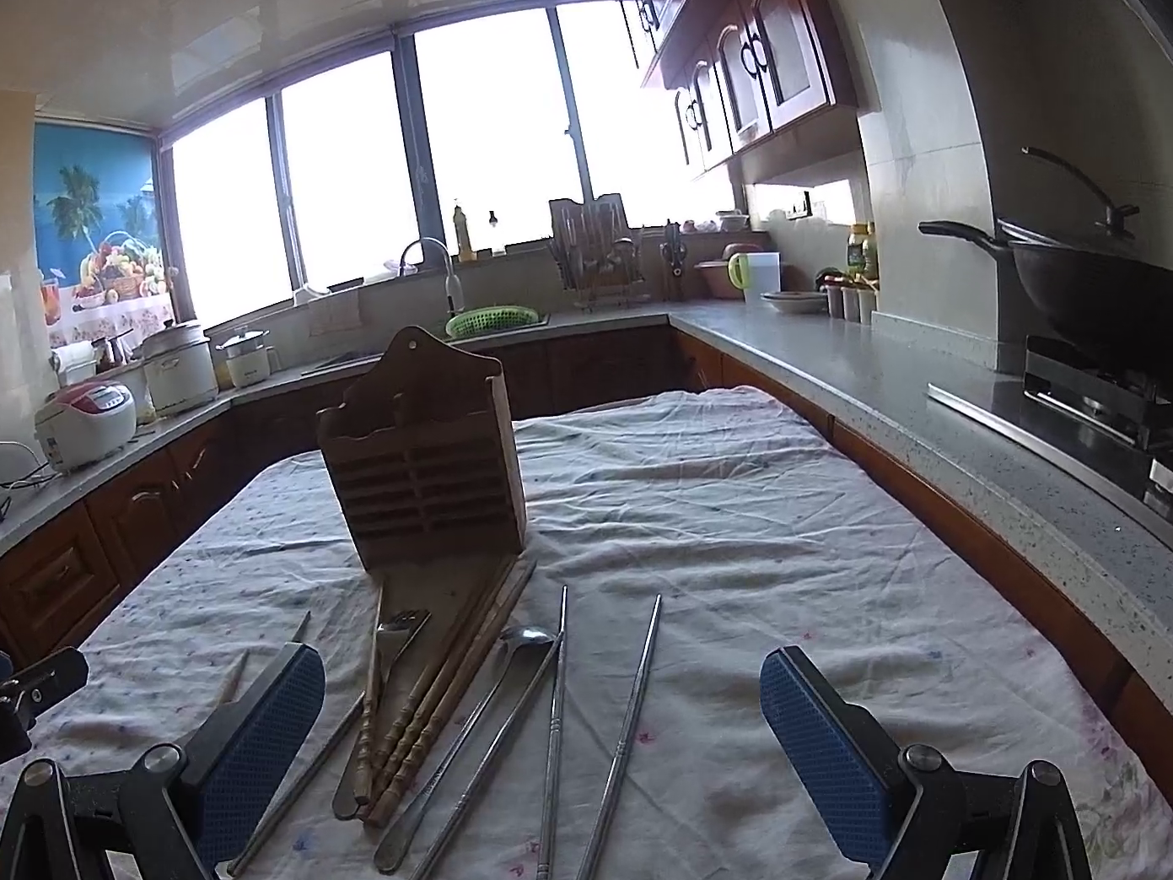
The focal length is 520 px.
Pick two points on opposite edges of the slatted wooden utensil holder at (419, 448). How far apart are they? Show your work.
True size: about 19.2 cm
Opposite edges: (397, 333), (437, 558)
Size in the image = sqrt((437 - 397)^2 + (558 - 333)^2) = 229 px
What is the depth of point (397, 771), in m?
0.224
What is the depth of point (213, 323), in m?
2.081
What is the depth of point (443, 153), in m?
1.798
